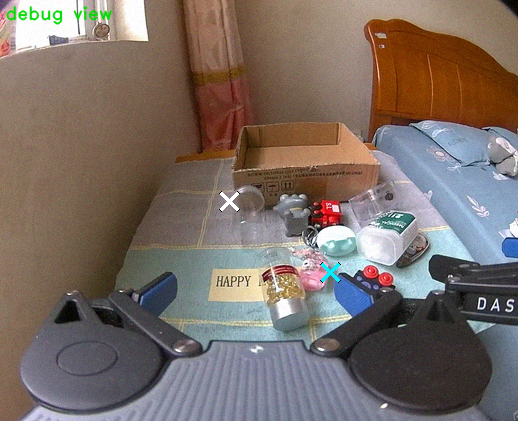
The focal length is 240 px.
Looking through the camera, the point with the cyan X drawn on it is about 11.9 inches away.
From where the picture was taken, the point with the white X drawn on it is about 17.5 inches away.
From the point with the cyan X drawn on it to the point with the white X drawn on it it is 9.0 inches.
